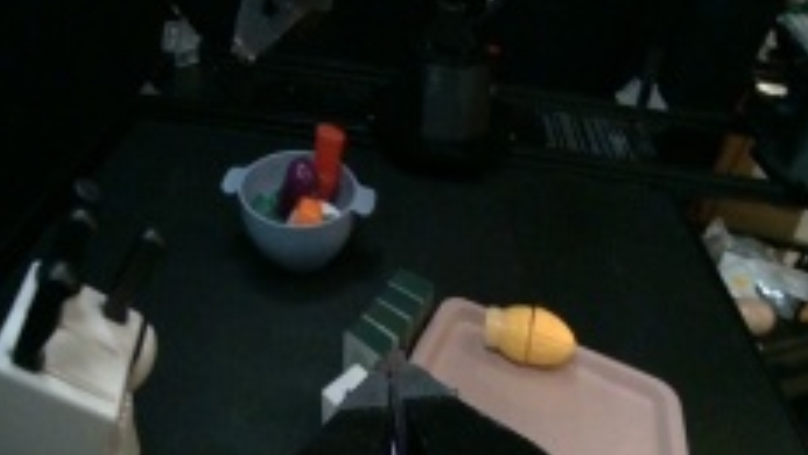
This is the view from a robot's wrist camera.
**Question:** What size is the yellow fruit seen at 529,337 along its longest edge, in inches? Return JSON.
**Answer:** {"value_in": 3.0}

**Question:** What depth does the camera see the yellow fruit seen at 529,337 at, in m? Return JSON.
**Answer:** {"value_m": 0.458}

